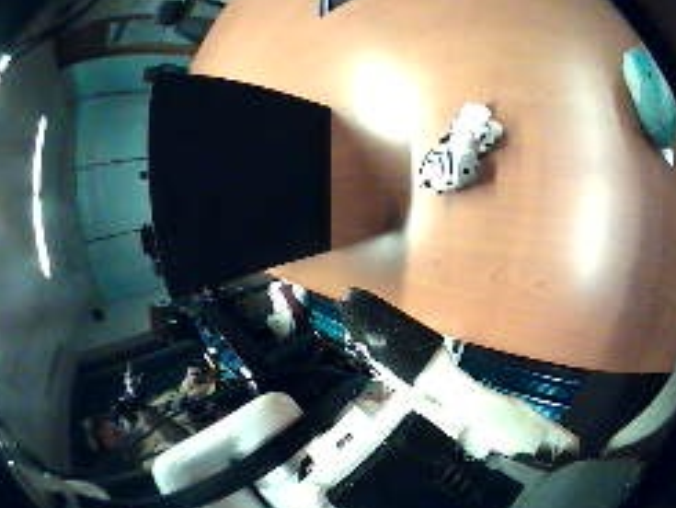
[INFO] depth to the black box-like container (centimetres): 24
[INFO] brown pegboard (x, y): not in this picture
